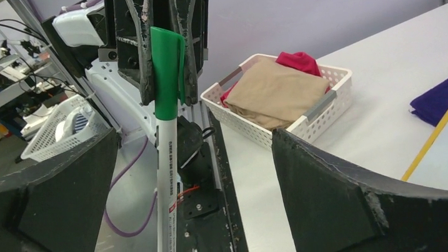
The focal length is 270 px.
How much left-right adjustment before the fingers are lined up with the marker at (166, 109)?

12 mm left.

